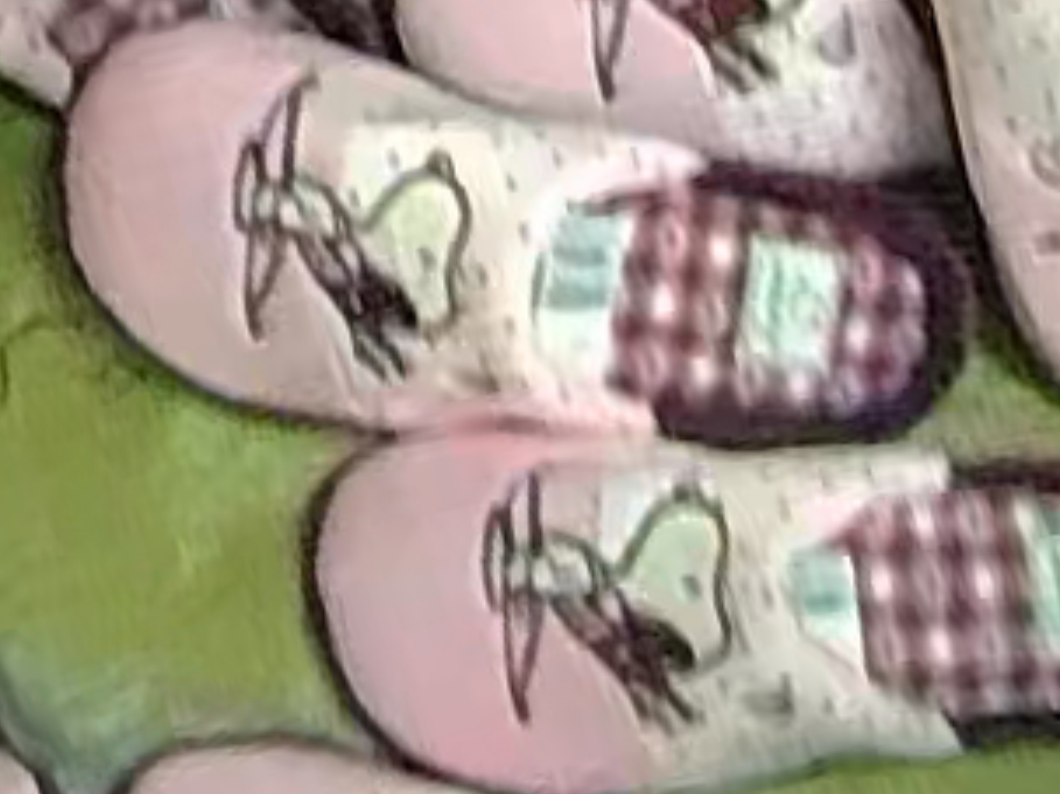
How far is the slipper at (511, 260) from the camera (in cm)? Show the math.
Edges: (60, 161), (949, 383)
Physical span across the line of sight ≈ 23.5 cm
Span in the image = √((949 − 60)² + (383 − 161)²) = 916 px
Focal length ≈ 1990 px
Depth = focal length × physical span / span in the image = 1990 × 23.5 / 916 = 51.1 cm
